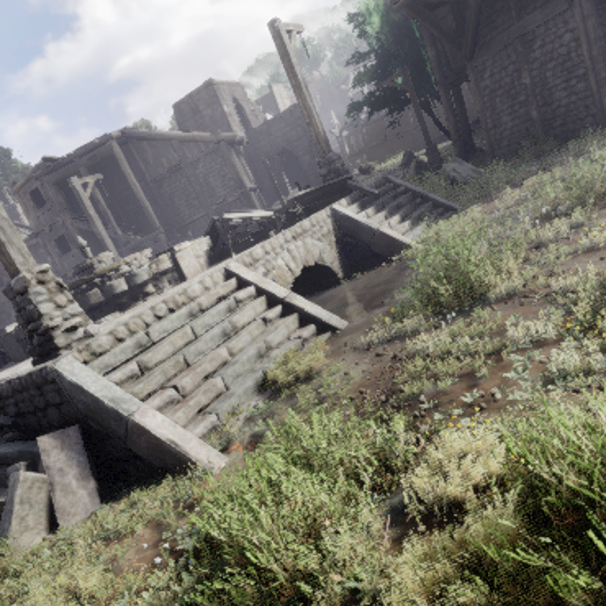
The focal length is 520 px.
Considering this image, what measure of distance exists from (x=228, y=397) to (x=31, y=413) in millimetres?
2626

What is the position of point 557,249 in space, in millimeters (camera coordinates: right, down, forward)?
(3291, -638, 7184)

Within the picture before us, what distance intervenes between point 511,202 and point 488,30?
1076 cm

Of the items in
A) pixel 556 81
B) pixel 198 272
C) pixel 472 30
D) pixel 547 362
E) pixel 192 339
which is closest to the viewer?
pixel 547 362

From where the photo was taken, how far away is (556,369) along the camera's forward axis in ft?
14.1

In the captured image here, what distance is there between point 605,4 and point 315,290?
12530 mm

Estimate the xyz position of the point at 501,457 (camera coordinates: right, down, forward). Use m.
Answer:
(1.22, 0.96, 3.18)

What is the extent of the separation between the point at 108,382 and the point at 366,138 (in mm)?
52254

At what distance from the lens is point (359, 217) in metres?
12.5

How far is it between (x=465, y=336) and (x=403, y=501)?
2.34 meters

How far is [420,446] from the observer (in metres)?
4.20

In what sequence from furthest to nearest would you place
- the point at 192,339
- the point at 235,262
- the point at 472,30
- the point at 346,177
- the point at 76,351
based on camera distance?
the point at 472,30 → the point at 346,177 → the point at 235,262 → the point at 192,339 → the point at 76,351

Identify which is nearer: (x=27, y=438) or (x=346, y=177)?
(x=27, y=438)

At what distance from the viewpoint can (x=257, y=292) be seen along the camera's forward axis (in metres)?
8.86

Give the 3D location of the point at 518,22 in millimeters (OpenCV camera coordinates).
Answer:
(6886, -8878, 18854)

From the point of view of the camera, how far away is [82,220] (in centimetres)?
3068

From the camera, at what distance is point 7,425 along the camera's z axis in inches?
270

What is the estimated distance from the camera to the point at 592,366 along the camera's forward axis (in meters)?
4.16

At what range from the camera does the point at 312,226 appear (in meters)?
11.7

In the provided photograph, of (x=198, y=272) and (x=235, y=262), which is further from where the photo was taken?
(x=198, y=272)

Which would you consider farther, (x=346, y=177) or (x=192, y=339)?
(x=346, y=177)

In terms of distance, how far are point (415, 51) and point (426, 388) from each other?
31207 millimetres

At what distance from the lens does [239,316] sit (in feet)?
26.5
